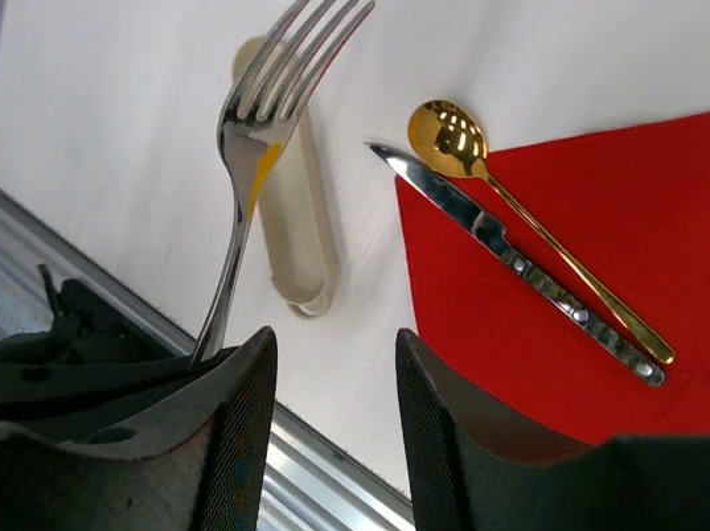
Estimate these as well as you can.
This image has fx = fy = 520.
* **TCP lateral offset to the silver serrated knife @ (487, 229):** 4 inches right
* **the gold spoon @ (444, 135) side relative to gripper (left/right):** right
* **range to the fork from gripper tips:** 3 inches
* **forward reach from the fingertips to the silver serrated knife:** 6 inches
* **the gold spoon depth from viewpoint:** 12 inches
